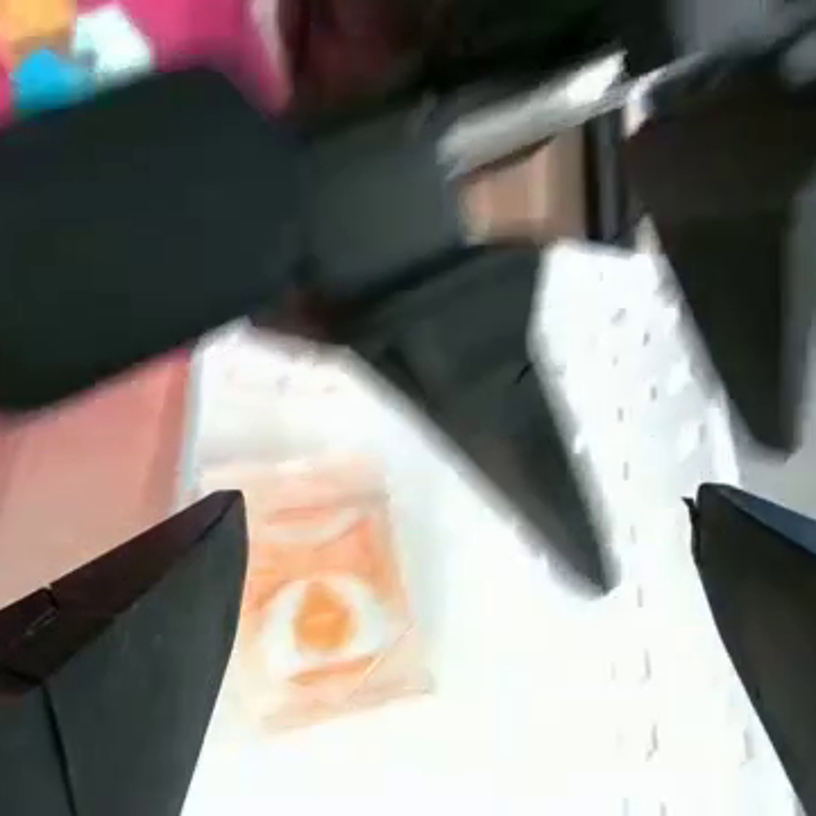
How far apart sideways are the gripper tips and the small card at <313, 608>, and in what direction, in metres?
Approximately 0.048 metres left.
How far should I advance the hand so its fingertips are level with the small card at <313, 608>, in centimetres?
Roughly 12.6 centimetres.
